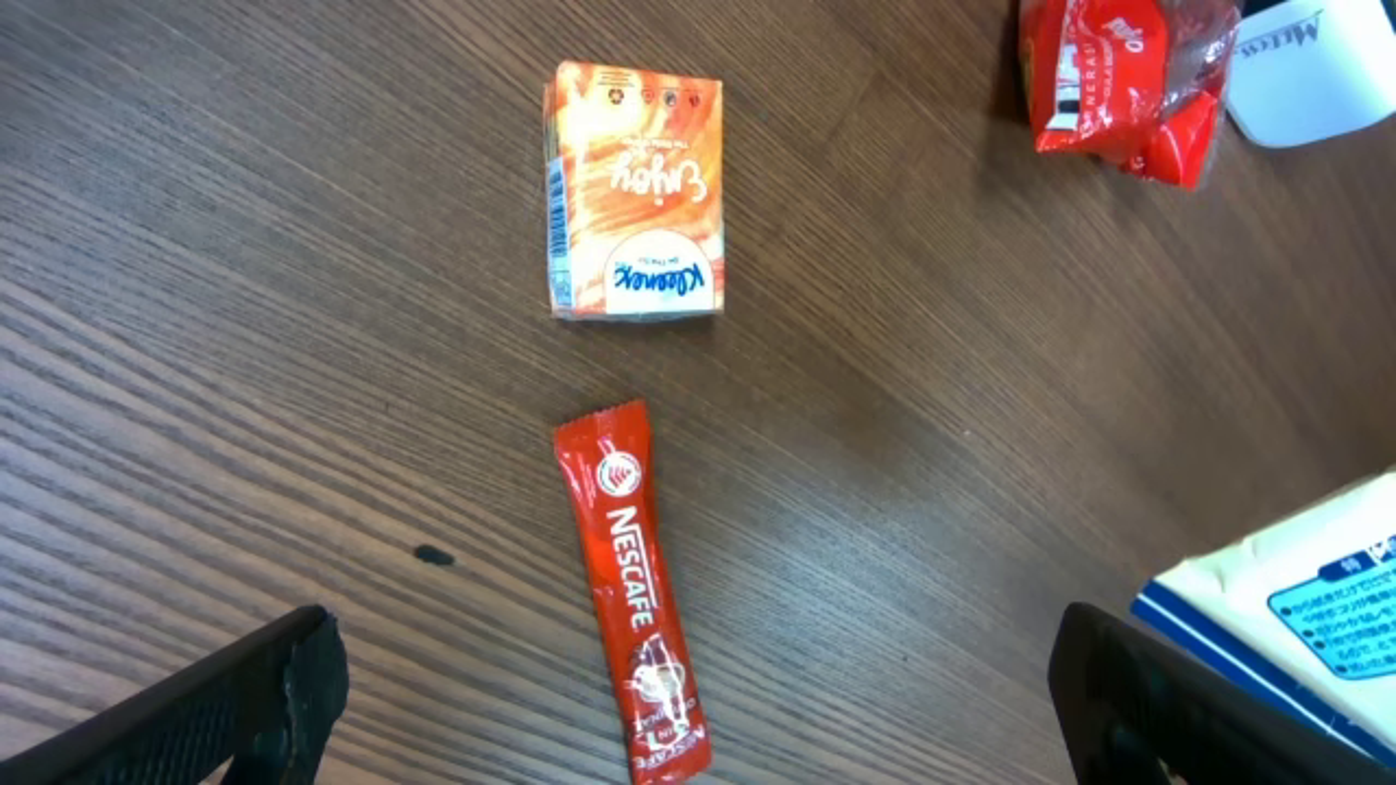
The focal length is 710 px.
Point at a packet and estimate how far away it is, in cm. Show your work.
Pixel: (633, 121)
Opposite edges: (632, 69), (635, 318)
Apparent size = √((635 − 632)² + (318 − 69)²) = 249 px
True size ≈ 7.4 cm
Distance from the camera = focal length × true size ÷ apparent size = 710 × 7.4 ÷ 249 = 21.1 cm
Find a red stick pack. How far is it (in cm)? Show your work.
Pixel: (603, 443)
Opposite edges: (595, 604), (670, 589)
Apparent size = √((670 − 595)² + (604 − 589)²) = 76 px
True size ≈ 2.7 cm
Distance from the camera = focal length × true size ÷ apparent size = 710 × 2.7 ÷ 76 = 25.2 cm
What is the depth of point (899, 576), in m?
0.318
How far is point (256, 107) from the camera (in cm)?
19.3
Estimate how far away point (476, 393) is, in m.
0.228
